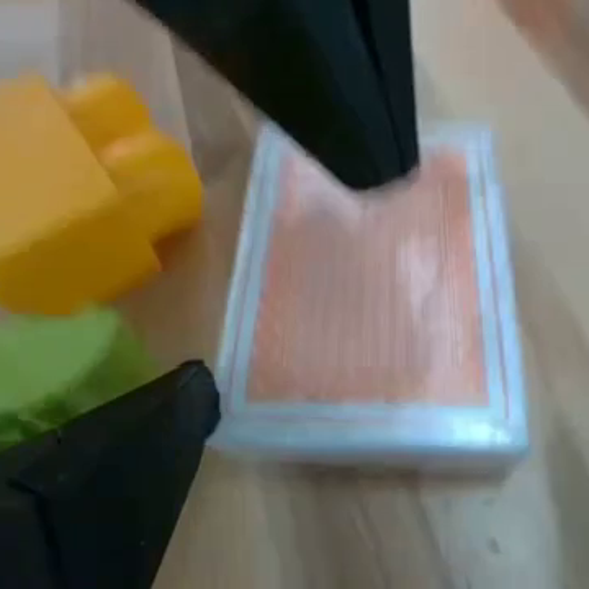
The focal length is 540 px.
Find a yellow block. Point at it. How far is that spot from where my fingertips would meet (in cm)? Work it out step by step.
Where the fingertips would meet: pixel (410, 389), depth ≈ 10.9 cm
Yellow block: pixel (61, 185), depth ≈ 12.8 cm
Ahead = object depth - fingertip depth = 12.8 - 10.9 = 1.9 cm
Right of the fingertips ≈ -8.2 cm
Down from the fingertips ≈ -4.6 cm
Total distance = √(ahead² + right² + down²) = √(1.9² + (-8.2)² + (-4.6)²) = 9.6 cm
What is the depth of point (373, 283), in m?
0.128
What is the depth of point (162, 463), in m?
0.086
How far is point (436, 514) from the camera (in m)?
0.116
